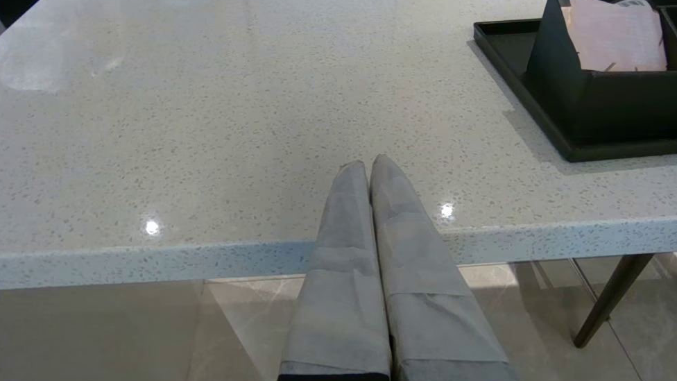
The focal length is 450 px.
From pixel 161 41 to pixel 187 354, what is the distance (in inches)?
33.34

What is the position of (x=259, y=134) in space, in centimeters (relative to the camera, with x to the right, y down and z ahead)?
(-7.2, -5.0, 40.3)

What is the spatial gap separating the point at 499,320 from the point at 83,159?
1.129m

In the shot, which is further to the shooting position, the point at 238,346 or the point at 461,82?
the point at 238,346

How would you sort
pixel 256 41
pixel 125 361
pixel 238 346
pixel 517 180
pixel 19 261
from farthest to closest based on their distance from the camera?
1. pixel 238 346
2. pixel 125 361
3. pixel 256 41
4. pixel 517 180
5. pixel 19 261

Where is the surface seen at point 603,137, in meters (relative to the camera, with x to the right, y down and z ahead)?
(0.225, -0.045, 0.386)

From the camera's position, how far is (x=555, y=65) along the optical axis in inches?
15.67

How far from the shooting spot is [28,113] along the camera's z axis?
0.425 metres

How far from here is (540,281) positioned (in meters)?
1.302

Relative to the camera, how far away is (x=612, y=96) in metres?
0.364

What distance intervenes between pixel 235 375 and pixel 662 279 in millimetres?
1224

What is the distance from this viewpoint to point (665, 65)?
1.255ft

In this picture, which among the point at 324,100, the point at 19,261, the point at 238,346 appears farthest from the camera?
the point at 238,346

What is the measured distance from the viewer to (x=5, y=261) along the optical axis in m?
0.302

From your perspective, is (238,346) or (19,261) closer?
(19,261)

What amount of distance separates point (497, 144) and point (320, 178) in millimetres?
160

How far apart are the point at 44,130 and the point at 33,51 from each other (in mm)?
188

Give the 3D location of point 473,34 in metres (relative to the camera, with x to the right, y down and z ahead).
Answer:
(0.164, -0.191, 0.558)

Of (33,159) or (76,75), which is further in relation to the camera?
(76,75)

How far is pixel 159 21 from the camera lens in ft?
1.930

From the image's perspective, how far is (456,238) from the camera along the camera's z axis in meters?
0.317

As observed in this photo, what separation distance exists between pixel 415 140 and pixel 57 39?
46.4 cm

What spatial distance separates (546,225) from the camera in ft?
1.058
